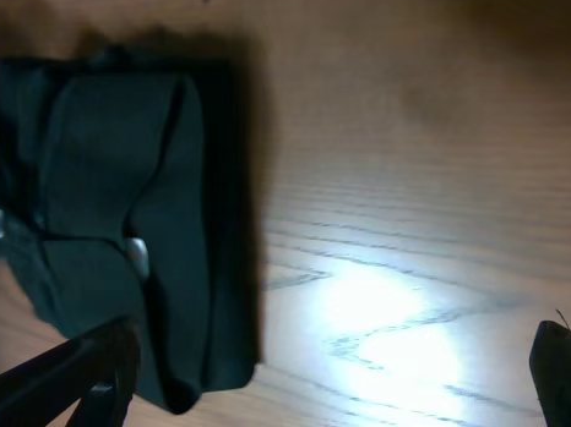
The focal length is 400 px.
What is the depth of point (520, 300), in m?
0.21
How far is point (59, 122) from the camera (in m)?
0.23
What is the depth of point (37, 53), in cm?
27.4
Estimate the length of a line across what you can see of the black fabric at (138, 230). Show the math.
Actual size ~ 15.6 cm
Edge pixels: (7, 239), (249, 224)
Size in pixels = sqrt((249 - 7)**2 + (239 - 224)**2) = 242 px
